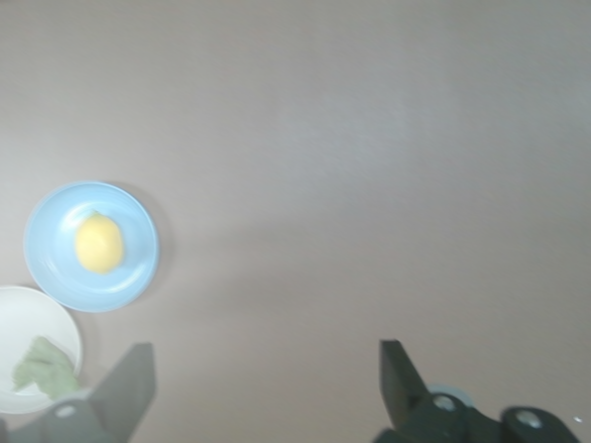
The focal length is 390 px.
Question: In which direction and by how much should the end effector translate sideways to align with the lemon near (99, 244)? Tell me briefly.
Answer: It comes to 256 mm left.

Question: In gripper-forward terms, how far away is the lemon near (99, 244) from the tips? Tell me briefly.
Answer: 368 mm in the pointing direction.

